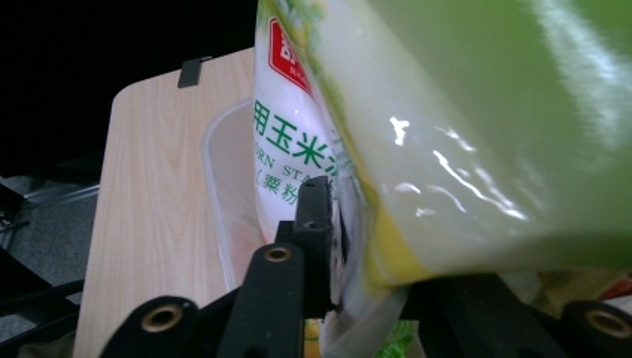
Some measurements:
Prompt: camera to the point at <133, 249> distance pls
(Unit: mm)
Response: Looks like 237 millimetres.

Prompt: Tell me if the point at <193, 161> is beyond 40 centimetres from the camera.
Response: No.

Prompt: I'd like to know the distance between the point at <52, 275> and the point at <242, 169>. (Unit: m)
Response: Around 1.116 metres, point to point.

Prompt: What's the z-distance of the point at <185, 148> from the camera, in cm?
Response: About 28.9 centimetres from the camera.

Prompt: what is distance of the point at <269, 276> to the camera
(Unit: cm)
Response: Approximately 6.2 centimetres.

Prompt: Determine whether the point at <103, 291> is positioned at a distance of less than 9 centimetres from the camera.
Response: No.

